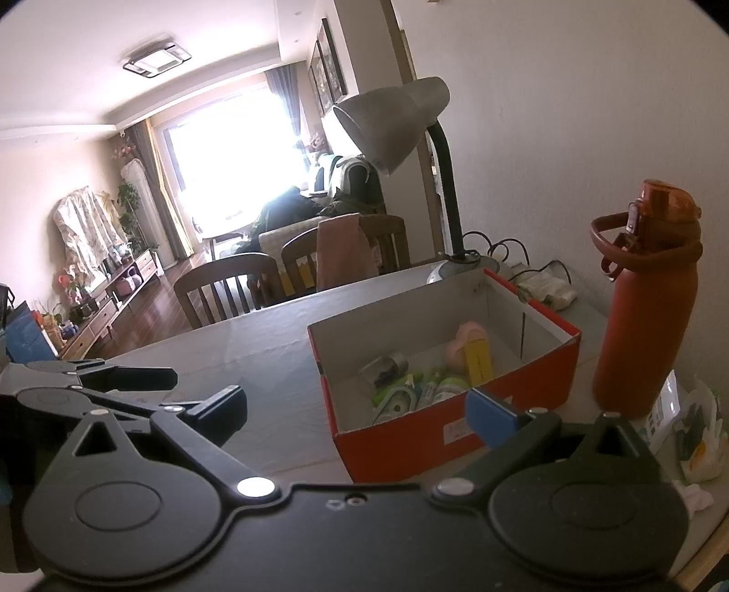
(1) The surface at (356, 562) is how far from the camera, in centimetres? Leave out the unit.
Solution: 4.0
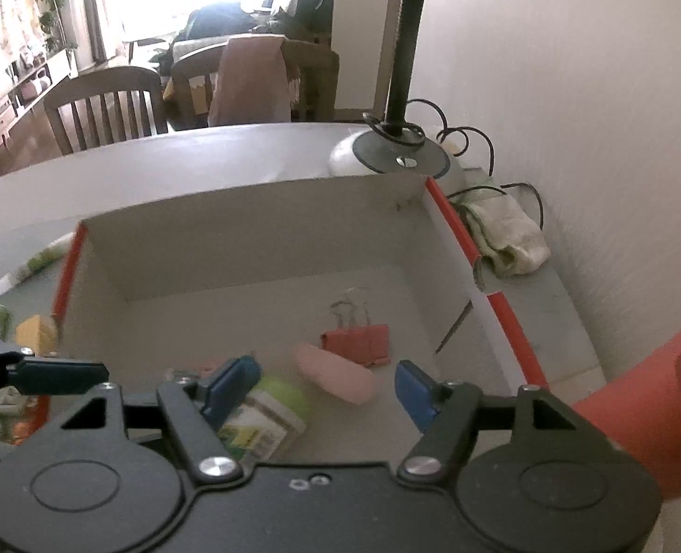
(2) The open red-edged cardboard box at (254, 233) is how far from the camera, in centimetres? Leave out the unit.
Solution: 26.3
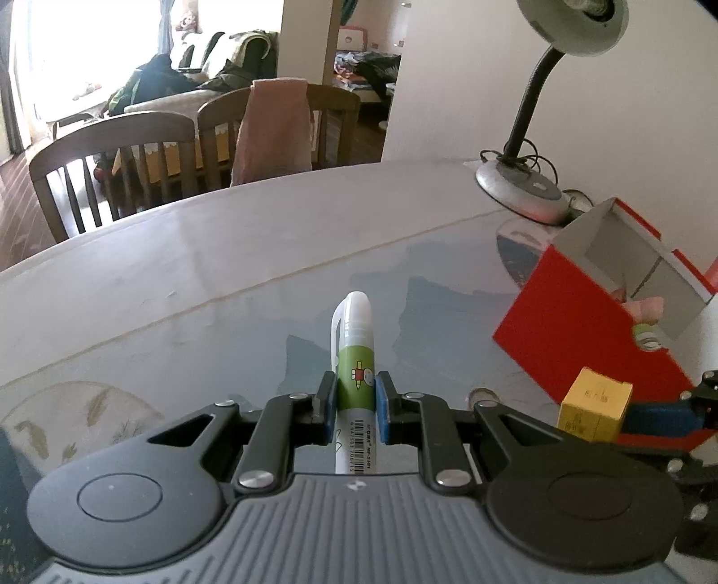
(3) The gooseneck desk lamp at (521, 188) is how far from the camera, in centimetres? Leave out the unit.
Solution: 45.1
